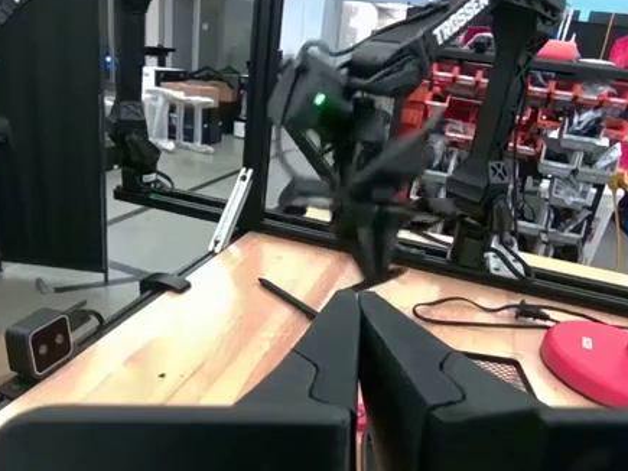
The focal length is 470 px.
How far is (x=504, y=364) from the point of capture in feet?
1.704

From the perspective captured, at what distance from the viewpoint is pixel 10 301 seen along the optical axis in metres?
1.933

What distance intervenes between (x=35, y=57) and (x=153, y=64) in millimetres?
3188

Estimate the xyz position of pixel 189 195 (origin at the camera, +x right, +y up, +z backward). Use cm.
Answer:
(-22.8, 7.3, -85.2)

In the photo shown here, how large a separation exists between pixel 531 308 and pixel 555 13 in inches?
14.98

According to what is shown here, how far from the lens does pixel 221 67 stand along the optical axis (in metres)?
4.970

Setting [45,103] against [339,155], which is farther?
[45,103]

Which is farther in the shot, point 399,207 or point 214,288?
point 214,288

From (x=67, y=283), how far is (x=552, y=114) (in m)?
2.305

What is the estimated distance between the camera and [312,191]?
44.3 centimetres

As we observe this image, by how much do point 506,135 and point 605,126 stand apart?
1621 mm

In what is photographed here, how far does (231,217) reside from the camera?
72.7 centimetres

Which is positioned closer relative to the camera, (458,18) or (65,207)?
(458,18)

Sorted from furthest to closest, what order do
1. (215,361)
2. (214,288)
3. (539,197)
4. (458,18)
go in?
(539,197)
(214,288)
(458,18)
(215,361)

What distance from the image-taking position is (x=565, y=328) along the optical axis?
1.818ft

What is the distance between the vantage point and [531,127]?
82.10 inches

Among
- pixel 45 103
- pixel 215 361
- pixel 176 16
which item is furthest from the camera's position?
pixel 176 16

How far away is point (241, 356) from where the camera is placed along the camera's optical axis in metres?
0.482

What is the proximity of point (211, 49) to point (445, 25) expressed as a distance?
4917 mm

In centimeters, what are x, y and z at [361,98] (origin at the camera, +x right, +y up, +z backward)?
(4.9, 14.1, -47.9)

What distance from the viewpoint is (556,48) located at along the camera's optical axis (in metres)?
1.943

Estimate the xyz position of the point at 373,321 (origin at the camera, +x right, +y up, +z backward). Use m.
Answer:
(0.011, -0.016, -0.088)

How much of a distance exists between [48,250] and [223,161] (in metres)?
2.247
